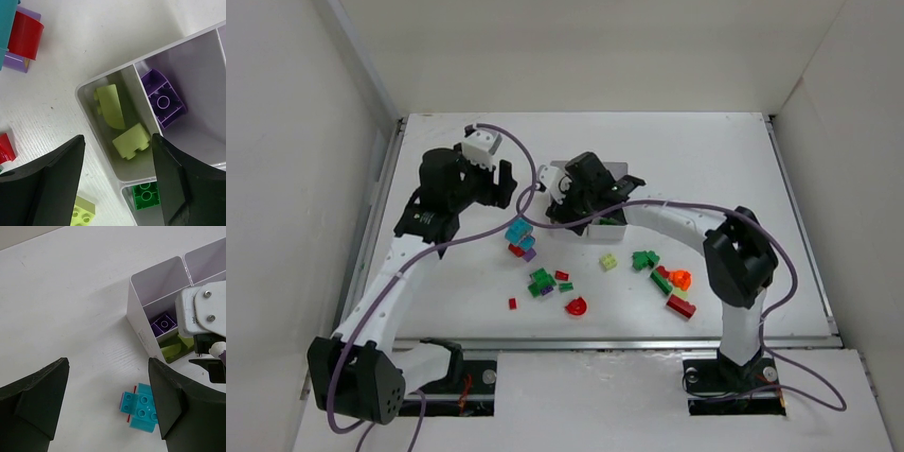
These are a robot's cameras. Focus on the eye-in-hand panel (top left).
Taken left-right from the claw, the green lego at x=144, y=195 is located 30 millimeters to the right.
